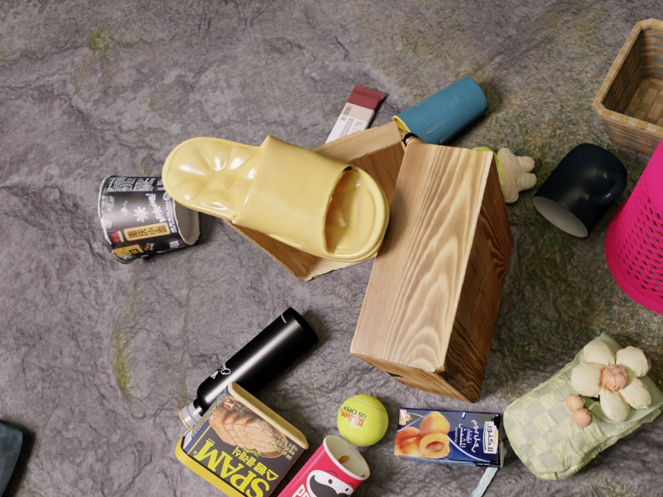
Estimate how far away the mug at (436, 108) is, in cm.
93.8
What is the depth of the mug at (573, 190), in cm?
82.3
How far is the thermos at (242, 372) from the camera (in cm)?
90.3
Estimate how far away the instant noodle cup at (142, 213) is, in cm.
99.1
